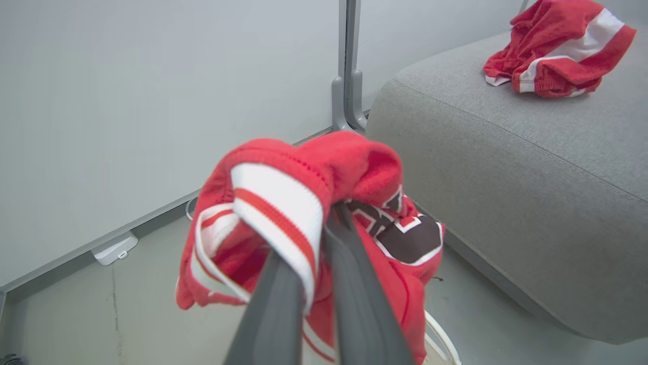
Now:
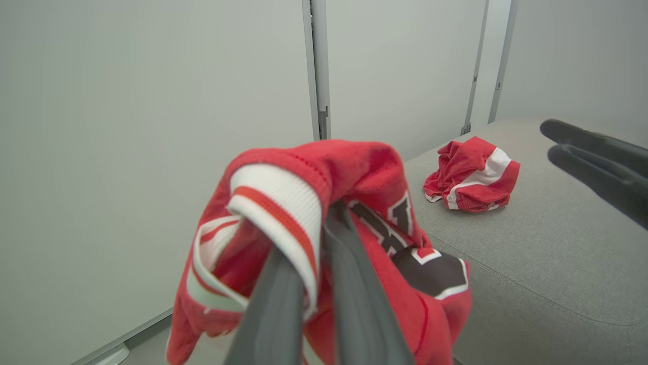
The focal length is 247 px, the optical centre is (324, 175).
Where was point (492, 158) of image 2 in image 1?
[597, 21]
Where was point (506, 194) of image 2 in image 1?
[600, 74]
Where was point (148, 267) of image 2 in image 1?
[146, 153]
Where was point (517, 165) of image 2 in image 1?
[632, 31]
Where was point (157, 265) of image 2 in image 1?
[156, 152]
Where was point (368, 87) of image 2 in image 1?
out of view
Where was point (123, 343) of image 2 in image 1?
[130, 232]
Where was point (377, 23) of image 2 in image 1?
out of view
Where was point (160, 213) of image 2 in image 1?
[151, 88]
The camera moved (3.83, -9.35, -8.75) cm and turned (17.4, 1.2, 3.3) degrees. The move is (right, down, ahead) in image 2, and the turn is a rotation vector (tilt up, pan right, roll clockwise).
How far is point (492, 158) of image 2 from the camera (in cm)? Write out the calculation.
In image 1: (597, 21)
Lens distortion: too large to triangulate
Depth ≈ 44.5 cm
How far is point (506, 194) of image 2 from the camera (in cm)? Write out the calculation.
In image 1: (600, 74)
Lens distortion: too large to triangulate
Depth ≈ 43.5 cm
